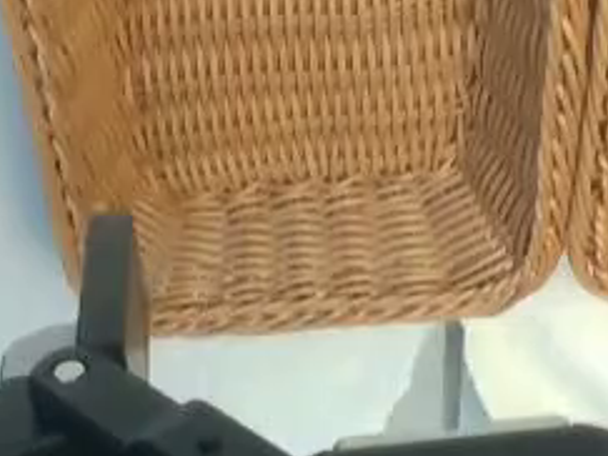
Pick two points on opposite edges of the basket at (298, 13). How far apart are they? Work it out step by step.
Physical span ≈ 19.7 cm
Edges: (18, 63), (586, 63)
Span in the image = 586 - 18 = 568 px
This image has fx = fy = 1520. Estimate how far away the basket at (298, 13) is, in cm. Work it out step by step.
Distance = focal length * physical span / span in the image = 1520 * 19.7 / 568 = 52.7 cm
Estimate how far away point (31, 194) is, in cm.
65.0
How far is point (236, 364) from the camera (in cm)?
72.2
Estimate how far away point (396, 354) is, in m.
0.717
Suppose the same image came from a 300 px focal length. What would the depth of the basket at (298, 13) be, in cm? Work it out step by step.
Distance = focal length * physical span / span in the image = 300 * 19.7 / 568 = 10.4 cm
